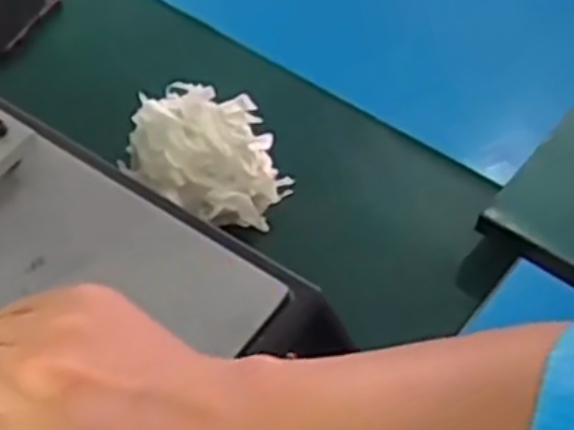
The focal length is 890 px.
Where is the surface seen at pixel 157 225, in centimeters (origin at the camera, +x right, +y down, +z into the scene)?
(-6.5, 0.5, 43.9)

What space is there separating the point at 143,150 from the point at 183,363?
243mm

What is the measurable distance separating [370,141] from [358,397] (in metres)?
0.326

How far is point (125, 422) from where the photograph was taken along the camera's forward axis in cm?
24.2

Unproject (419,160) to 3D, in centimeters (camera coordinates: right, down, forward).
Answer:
(8.4, -3.4, 58.2)

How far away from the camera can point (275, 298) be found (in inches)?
16.64

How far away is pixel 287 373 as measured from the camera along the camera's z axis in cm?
29.5

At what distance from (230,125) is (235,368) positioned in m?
0.247

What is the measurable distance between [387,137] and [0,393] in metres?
0.401

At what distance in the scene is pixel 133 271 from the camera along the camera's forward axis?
1.407ft

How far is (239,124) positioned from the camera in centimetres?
51.5

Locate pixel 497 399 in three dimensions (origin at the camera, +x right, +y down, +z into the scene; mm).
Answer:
(73, 64, 312)

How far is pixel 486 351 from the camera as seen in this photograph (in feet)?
1.054

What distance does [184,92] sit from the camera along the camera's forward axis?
0.518 meters

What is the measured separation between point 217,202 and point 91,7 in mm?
243

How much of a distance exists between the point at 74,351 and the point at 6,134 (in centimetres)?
23.8

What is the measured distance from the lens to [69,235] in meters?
0.435

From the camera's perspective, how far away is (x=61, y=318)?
256 millimetres
